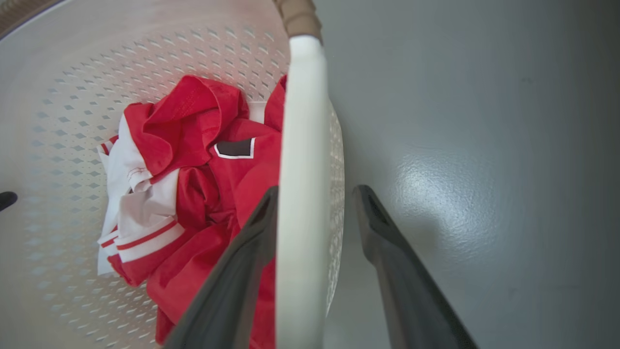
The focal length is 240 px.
Operator: what depth is the spot at (395,55) at
Report lengths in inches. A rough figure will do.
Robot: 8 inches
Operator: What depth would a depth sensor at the camera report for the spot at (563,21)? Report lengths in inches. A rough figure will do.
Robot: 6 inches
Operator: What's the camera's distance to the spot at (503,168)? Report lengths in inches. A rough figure will do.
Robot: 7 inches
